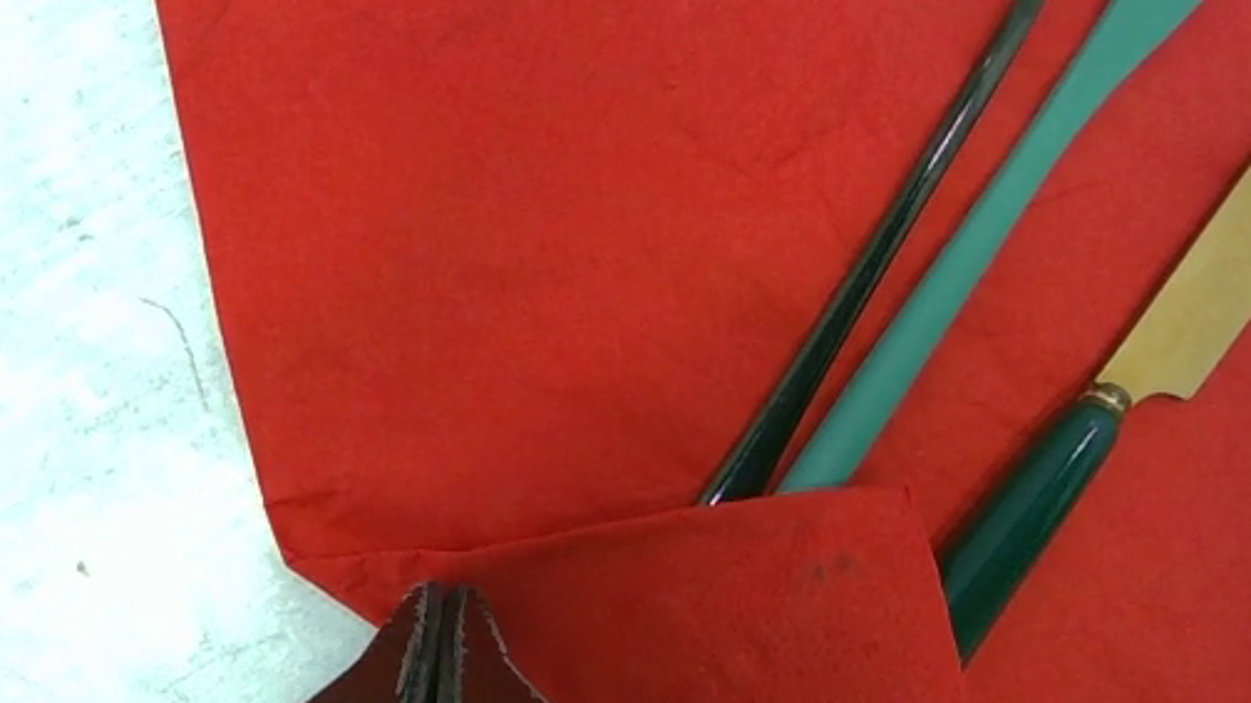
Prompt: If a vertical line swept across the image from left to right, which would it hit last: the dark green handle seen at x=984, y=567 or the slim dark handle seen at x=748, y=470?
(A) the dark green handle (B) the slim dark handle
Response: (A) the dark green handle

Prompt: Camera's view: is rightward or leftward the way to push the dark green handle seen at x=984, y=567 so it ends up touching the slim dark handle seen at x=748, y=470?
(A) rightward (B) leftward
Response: (B) leftward

